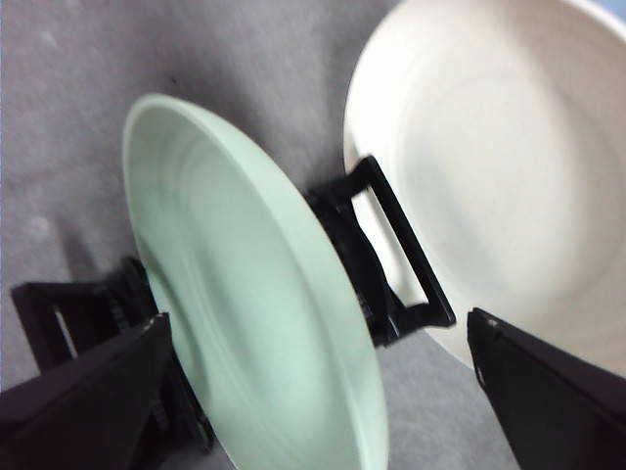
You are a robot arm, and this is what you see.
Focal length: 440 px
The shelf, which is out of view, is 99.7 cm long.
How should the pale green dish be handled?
Grip it gently by its rim and keep it from knocking against the dish beside it.

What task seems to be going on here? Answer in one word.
Racking

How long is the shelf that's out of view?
The shelf is 99.7 cm long.

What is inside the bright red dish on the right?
The dish on the right is off-white, not bright red, and it looks empty.

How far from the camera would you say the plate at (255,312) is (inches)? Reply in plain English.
The depth of the plate at (255,312) is 8.7 inches.

